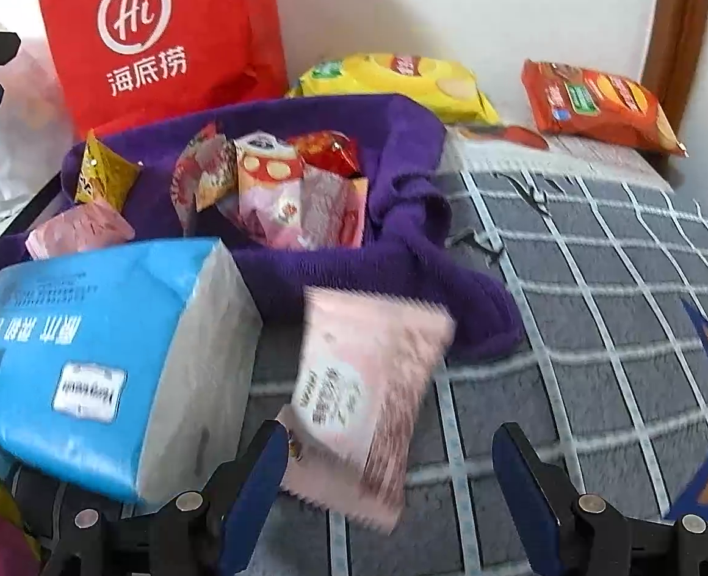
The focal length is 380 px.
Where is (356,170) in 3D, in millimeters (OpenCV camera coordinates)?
(0, -75, 231)

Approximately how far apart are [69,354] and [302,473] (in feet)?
0.279

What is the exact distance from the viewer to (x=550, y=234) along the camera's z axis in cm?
19.1

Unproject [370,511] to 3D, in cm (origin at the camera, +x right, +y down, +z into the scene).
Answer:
(0.4, 7.2, 10.7)

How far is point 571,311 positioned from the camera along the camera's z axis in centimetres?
15.4

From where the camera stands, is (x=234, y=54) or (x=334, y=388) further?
(x=234, y=54)

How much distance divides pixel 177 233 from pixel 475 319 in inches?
6.96

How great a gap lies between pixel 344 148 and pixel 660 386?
0.745ft

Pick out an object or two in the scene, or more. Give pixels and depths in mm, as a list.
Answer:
- yellow chip bag (408, 80): 301 mm
- blue tissue pack (96, 354): 88 mm
- orange chip bag (596, 97): 295 mm
- loose pink packet (365, 385): 119 mm

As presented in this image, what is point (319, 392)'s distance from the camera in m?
0.120

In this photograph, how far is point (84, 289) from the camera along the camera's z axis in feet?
0.344

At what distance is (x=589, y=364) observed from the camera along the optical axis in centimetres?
13.4

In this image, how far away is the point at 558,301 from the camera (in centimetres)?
15.7

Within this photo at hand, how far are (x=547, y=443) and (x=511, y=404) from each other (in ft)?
0.068

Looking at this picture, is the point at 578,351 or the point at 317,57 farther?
the point at 317,57

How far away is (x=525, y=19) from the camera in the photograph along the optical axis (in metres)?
0.328

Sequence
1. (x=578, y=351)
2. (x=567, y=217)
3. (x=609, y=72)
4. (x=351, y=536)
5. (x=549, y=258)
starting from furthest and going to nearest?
(x=609, y=72)
(x=567, y=217)
(x=549, y=258)
(x=578, y=351)
(x=351, y=536)

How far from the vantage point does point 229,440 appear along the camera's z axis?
119 mm
